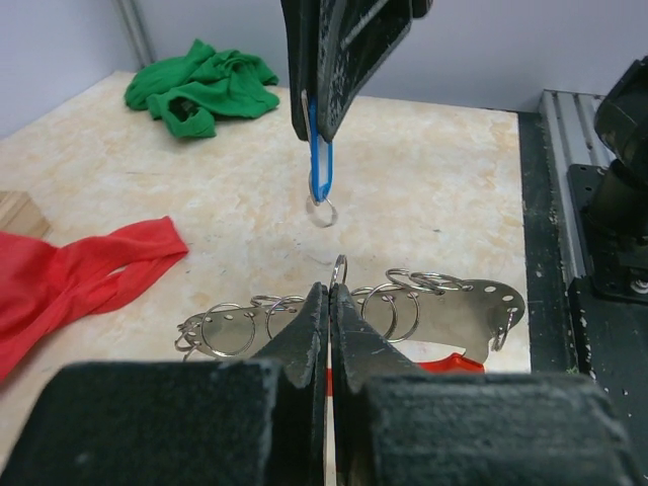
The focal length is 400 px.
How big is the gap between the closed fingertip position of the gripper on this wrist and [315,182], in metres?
0.054

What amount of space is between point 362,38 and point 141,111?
21.42 inches

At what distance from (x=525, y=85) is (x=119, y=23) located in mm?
716

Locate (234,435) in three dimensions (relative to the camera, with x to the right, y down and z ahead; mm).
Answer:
(-7, 15, 31)

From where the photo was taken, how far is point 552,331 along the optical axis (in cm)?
33.4

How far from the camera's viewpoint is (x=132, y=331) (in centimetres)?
32.9

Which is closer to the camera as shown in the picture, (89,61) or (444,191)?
(444,191)

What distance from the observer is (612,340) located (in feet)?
1.006

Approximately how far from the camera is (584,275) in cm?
35.2

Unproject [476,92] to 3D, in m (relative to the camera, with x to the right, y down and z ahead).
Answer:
(0.241, -0.247, 0.644)

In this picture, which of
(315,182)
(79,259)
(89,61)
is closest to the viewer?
(315,182)

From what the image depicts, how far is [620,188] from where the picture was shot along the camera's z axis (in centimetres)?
34.8

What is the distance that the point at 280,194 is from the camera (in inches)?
17.80

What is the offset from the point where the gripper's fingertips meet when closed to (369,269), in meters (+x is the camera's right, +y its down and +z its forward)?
(0.036, 0.005, 0.221)

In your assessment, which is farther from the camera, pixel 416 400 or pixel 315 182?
pixel 315 182

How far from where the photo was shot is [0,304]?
0.292 meters

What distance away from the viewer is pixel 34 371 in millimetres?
306

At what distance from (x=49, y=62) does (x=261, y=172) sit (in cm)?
42.6

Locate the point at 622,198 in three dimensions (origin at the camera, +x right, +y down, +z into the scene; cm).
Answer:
(26.2, -4.0, 34.9)

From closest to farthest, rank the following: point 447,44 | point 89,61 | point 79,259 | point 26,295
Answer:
1. point 26,295
2. point 79,259
3. point 447,44
4. point 89,61

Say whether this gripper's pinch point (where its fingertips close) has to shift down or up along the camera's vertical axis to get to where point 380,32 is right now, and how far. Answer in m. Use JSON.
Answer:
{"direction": "up", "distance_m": 0.118}

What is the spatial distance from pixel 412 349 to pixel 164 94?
0.469 m

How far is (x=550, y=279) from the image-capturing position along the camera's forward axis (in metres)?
0.375

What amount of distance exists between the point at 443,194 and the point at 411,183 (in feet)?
0.130

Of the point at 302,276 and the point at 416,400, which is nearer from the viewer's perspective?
the point at 416,400

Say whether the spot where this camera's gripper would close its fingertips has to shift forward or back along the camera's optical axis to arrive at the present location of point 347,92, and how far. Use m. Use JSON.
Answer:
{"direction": "forward", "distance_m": 0.024}

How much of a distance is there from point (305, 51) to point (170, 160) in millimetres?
408
